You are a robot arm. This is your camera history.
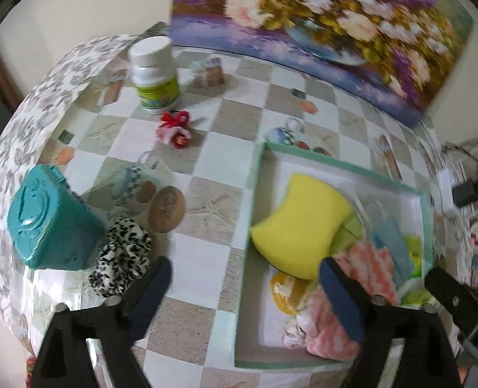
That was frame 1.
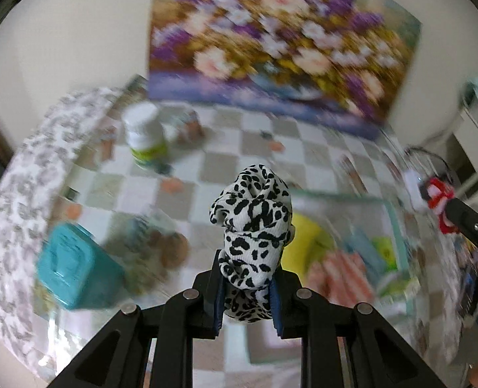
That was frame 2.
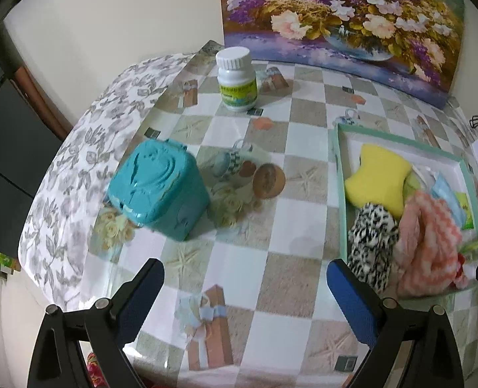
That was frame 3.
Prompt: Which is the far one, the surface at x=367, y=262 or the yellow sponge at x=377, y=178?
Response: the yellow sponge at x=377, y=178

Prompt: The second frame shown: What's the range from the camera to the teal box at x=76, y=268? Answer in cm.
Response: 13.9cm

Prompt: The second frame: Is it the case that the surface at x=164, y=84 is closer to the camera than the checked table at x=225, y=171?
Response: no

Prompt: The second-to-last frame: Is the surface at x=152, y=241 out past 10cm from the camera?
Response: yes

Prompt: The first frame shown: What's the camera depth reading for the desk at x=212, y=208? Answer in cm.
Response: 21.3cm

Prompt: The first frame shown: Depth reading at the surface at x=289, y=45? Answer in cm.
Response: 29.5cm

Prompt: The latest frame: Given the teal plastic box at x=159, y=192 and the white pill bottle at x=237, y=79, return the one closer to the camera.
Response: the teal plastic box

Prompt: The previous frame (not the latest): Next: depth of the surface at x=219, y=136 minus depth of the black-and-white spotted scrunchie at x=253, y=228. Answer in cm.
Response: 27.5cm

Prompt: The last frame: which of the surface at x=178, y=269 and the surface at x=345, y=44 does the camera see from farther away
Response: the surface at x=345, y=44

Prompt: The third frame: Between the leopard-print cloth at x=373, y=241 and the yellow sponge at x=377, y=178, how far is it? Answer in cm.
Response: 8.2cm

